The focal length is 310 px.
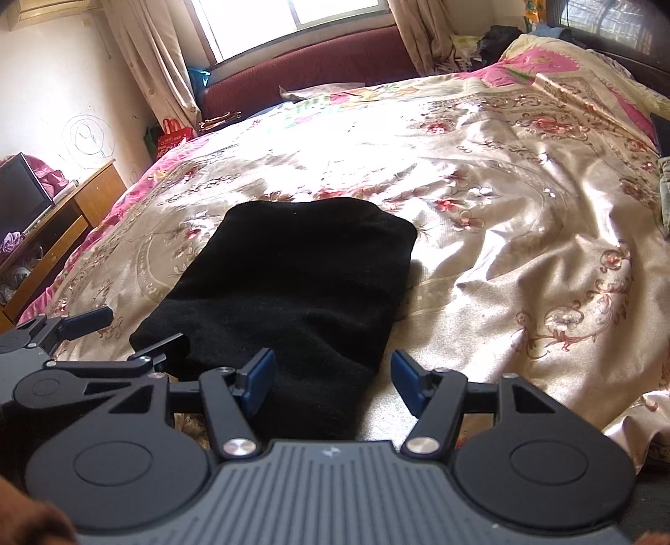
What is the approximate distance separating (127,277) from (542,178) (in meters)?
0.698

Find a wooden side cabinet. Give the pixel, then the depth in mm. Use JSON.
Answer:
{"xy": [67, 227], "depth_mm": 1120}

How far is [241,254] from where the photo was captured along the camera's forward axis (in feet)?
0.934

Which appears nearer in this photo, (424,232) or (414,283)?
(414,283)

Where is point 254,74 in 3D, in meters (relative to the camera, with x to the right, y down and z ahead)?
(-0.535, -1.480, 1.867)

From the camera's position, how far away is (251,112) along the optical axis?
1.999 meters

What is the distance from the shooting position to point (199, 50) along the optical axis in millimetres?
1836

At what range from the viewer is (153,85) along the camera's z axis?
181.5 centimetres

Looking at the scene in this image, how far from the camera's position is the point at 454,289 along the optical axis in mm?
269

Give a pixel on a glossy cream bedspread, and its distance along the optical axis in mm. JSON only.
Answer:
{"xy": [524, 235], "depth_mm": 281}

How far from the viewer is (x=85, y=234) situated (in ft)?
3.902

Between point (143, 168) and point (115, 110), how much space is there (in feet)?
1.906

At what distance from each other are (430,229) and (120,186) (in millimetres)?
1713

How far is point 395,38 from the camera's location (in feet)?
5.218

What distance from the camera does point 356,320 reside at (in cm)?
23.7

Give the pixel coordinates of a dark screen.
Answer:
(21,197)

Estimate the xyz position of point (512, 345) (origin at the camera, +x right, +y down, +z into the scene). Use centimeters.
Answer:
(13.7, 4.9, 20.2)

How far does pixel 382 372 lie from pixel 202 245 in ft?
1.149

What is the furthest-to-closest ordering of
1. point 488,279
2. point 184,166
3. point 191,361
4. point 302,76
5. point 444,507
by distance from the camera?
point 302,76 → point 184,166 → point 488,279 → point 191,361 → point 444,507

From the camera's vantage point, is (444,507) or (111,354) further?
(111,354)
